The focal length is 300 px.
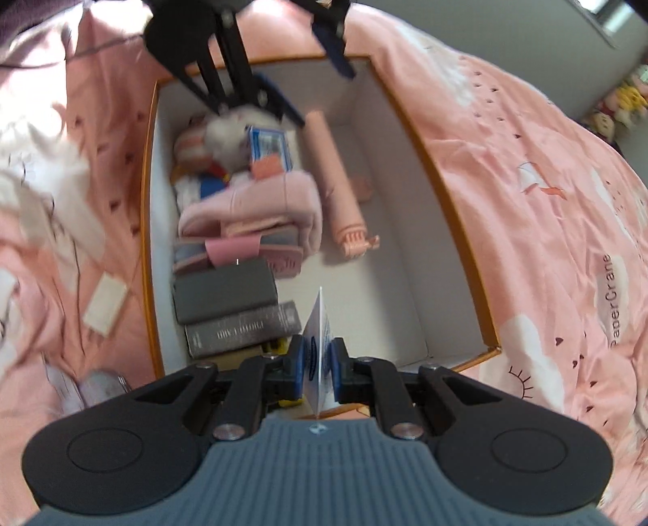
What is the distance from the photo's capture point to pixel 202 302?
202 millimetres

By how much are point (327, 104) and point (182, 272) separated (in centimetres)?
24.2

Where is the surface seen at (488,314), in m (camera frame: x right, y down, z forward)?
(0.115, 0.030, 0.179)

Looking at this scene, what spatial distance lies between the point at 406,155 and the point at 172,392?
0.246 meters

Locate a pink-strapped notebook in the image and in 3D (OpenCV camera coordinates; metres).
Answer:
[235, 251], at (-0.060, -0.014, 0.211)

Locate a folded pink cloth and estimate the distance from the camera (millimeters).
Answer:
(259, 202), 207 millimeters

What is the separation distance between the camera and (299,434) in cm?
5.3

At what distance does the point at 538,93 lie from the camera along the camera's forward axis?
0.474 meters

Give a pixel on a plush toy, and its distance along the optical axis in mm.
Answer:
(231, 130), 247 mm

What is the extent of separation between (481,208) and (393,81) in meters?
0.183

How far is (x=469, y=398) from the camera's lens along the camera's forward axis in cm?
7.0

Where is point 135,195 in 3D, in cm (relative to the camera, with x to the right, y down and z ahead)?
(-19.8, -8.1, 27.6)

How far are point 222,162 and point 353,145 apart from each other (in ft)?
0.523

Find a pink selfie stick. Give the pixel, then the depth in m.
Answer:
(336, 182), 0.281 m

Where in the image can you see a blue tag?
(267,146)

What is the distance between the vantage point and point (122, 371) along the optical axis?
0.756ft

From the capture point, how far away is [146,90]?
0.771 feet

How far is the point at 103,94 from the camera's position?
21.4cm

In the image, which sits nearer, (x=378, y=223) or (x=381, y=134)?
(x=381, y=134)

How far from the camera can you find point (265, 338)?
0.707 ft

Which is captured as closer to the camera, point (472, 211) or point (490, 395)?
point (490, 395)

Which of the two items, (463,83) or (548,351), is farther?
(463,83)
